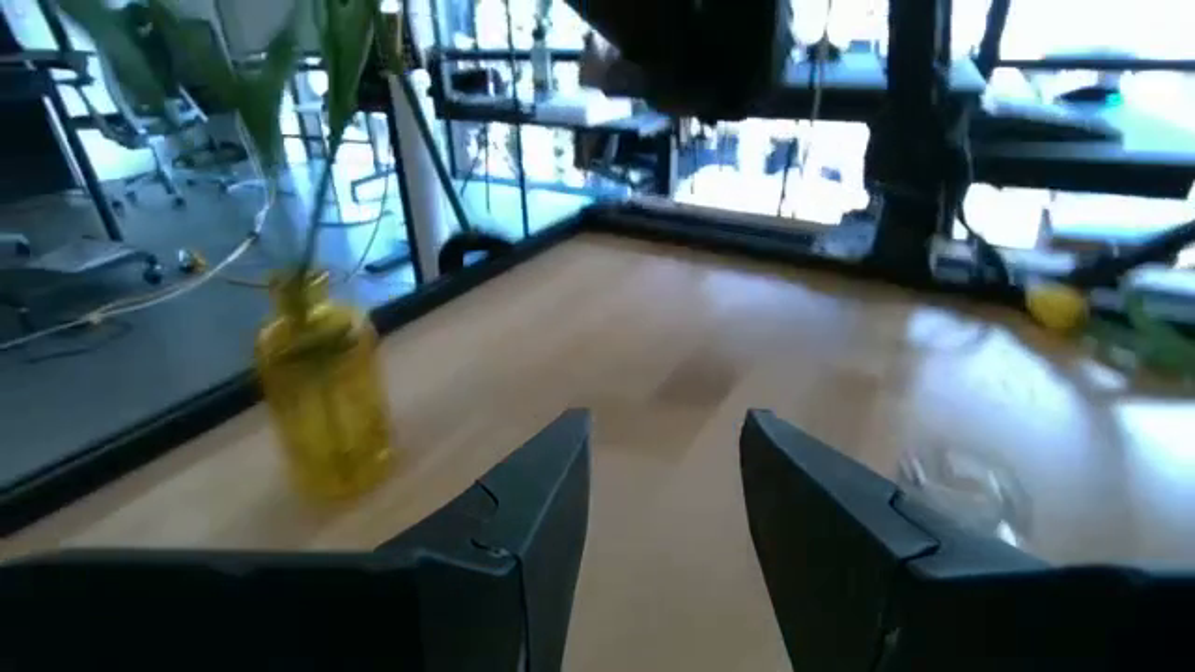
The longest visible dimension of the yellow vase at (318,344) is 13.2 centimetres.
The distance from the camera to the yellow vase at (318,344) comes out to 33.2 centimetres.
